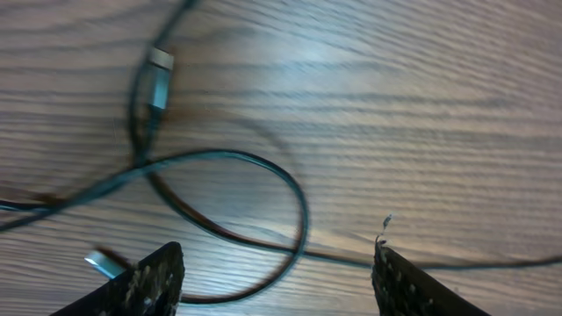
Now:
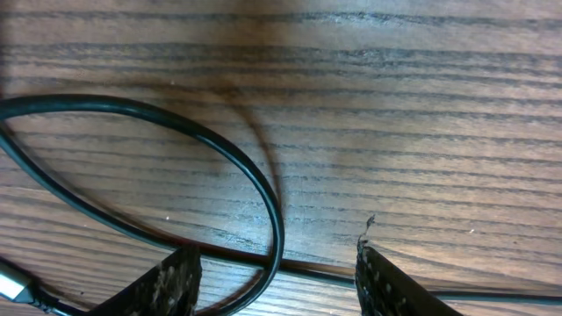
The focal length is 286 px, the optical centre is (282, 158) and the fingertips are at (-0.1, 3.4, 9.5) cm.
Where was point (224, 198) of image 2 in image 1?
[272, 208]
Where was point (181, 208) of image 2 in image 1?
[244, 215]
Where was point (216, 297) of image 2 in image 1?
[256, 279]
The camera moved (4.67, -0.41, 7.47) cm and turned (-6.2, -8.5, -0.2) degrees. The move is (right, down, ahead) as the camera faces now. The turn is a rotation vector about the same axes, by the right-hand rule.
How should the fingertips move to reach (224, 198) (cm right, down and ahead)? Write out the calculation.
Match in image 1: (272, 208)
Lens distortion: small
Corrected for the turn = (272, 208) rotated by (6.2, 8.5, 0.2) degrees = (314, 177)
Parallax in x = 314 − 224 = 90 px
Pixels from centre = 314 − 282 = 32 px
Depth = (focal length × move right − pixels from centre × move ahead) ÷ parallax = (286 × 4.67 − 32 × 7.47) ÷ 90 = (1335.62 − 239.04) ÷ 90 = 1096.58 ÷ 90 = 12.2 cm
Right of the camera = (x − centre x) × depth ÷ focal length = (224 − 282) × 12.2 ÷ 286 = -2.5 cm
Down from the camera = (y − centre y) × depth ÷ focal length = (198 − 158) × 12.2 ÷ 286 = 1.7 cm
Offset = (right, down, depth) − fingertips = (-2.5, 1.7, 12.2) − (-0.1, 3.4, 9.5) = (-2.4, -1.7, 2.7) cm
Would the fingertips close on that exact spot? no
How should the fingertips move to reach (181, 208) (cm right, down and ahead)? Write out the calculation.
Match in image 1: (244, 215)
Lens distortion: small
Corrected for the turn = (244, 215) rotated by (6.2, 8.5, 0.2) degrees = (287, 183)
Parallax in x = 287 − 181 = 106 px
Pixels from centre = 287 − 282 = 5 px
Depth = (focal length × move right − pixels from centre × move ahead) ÷ parallax = (286 × 4.67 − 5 × 7.47) ÷ 106 = (1335.62 − 37.35) ÷ 106 = 1298.27 ÷ 106 = 12.2 cm
Right of the camera = (x − centre x) × depth ÷ focal length = (181 − 282) × 12.2 ÷ 286 = -4.3 cm
Down from the camera = (y − centre y) × depth ÷ focal length = (208 − 158) × 12.2 ÷ 286 = 2.1 cm
Offset = (right, down, depth) − fingertips = (-4.3, 2.1, 12.2) − (-0.1, 3.4, 9.5) = (-4.2, -1.3, 2.7) cm
Would the fingertips close on that exact spot? no
